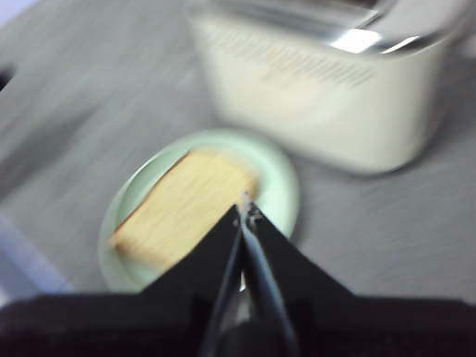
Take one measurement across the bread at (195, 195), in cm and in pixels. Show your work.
Real span ~ 15.7 cm
Edge pixels: (125, 255), (237, 161)
Span in pixels = sqrt((237 - 125)**2 + (255 - 161)**2) = 146 px
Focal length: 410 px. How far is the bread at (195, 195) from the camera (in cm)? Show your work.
Distance = focal length * real span / span in pixels = 410 * 15.7 / 146 = 44.1 cm
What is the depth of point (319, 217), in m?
0.435
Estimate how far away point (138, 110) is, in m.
0.591
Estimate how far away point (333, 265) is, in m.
0.399
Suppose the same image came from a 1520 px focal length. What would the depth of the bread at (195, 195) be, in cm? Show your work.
Distance = focal length * real span / span in pixels = 1520 * 15.7 / 146 = 163.5 cm
